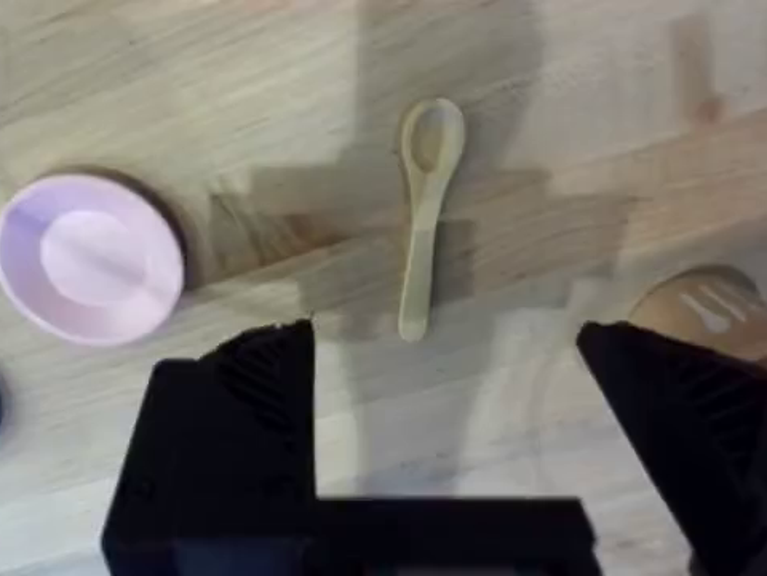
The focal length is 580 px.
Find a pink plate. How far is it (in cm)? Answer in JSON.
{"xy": [88, 255], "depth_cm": 25.3}
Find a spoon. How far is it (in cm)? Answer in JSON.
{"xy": [433, 136], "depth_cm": 23.8}
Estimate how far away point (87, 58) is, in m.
0.222
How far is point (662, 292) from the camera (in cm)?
27.3
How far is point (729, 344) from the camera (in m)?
0.233
